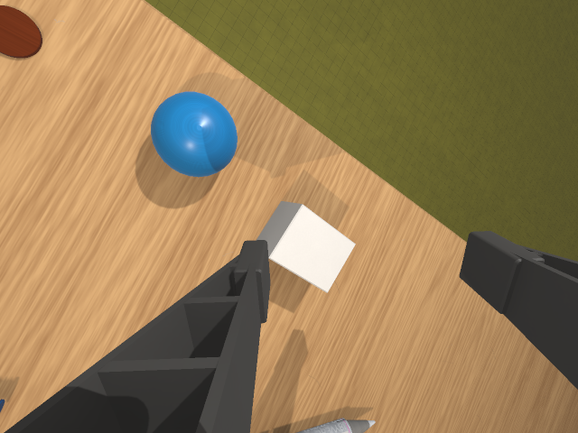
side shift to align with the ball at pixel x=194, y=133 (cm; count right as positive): -6.8
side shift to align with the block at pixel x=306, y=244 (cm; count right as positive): -1.8
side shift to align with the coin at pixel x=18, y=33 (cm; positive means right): -14.5
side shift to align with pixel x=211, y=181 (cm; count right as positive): -7.3
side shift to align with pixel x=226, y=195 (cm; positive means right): -6.6
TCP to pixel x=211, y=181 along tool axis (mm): 67
